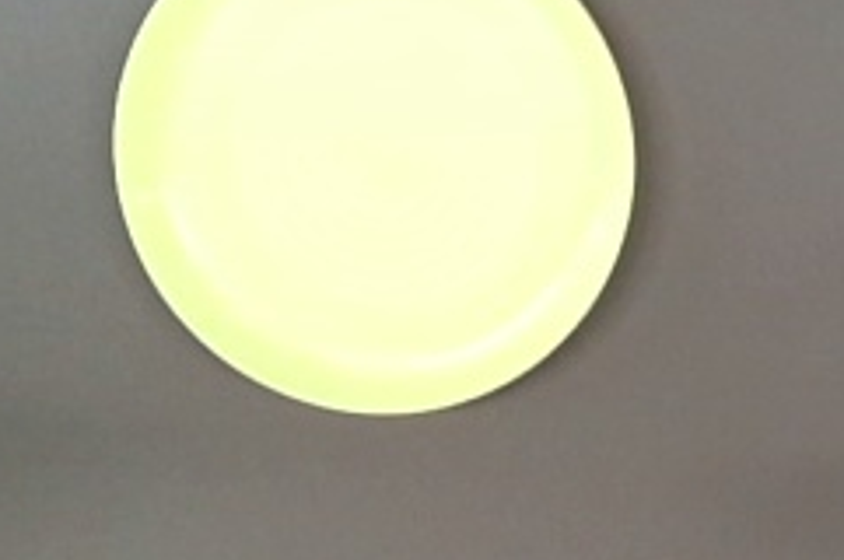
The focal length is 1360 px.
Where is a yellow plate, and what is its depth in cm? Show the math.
Location: (372, 131)
Edges: (113, 152), (632, 152)
Apparent size = 632 - 113 = 519 px
True size: about 18.4 cm
Distance = focal length * true size / apparent size = 1360 * 18.4 / 519 = 48.2 cm
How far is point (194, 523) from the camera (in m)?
0.534
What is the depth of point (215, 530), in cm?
53.4
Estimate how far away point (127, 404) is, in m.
0.522
